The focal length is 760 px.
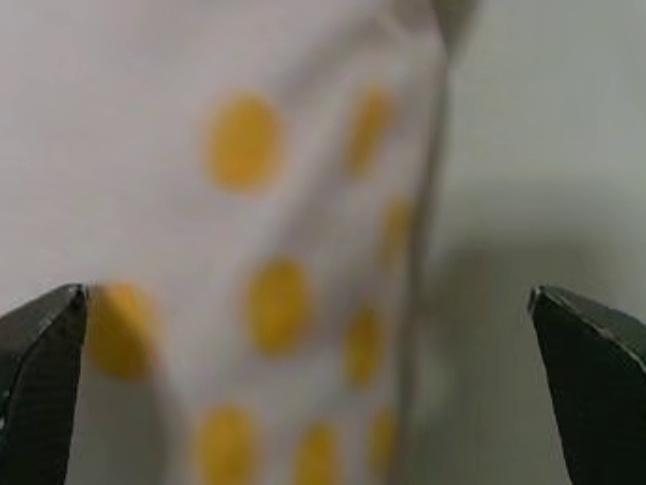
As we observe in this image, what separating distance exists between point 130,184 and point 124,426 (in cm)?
3.8

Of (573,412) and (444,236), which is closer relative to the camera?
(573,412)

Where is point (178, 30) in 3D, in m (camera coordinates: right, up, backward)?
(-0.022, 0.032, -0.111)

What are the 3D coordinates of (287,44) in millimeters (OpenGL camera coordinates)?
(-6, 31, -116)

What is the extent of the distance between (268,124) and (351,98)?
0.052 feet

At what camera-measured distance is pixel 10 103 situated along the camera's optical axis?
113 mm

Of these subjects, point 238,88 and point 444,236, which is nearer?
point 238,88

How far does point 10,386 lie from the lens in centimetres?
8.0

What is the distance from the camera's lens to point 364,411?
0.447 ft

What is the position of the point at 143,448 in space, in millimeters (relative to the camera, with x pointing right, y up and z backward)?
(-28, -32, -118)

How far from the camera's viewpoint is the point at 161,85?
0.112 metres

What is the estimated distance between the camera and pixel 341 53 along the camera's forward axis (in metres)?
0.121

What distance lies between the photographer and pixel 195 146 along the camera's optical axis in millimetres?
113

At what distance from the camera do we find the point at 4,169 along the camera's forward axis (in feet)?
0.375

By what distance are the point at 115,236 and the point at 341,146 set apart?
1.52 inches

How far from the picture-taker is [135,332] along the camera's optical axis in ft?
0.378

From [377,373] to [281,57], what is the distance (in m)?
0.059

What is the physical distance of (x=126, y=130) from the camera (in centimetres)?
11.2

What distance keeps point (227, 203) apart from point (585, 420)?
5.8cm

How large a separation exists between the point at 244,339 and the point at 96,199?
0.031 meters
